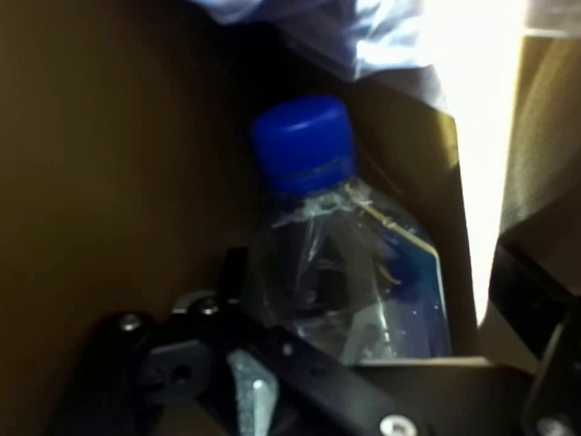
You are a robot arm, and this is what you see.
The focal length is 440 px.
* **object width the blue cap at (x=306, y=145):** 0.031 m
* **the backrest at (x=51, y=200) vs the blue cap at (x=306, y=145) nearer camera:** the backrest
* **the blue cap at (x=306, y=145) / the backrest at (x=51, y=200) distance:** 0.071 m
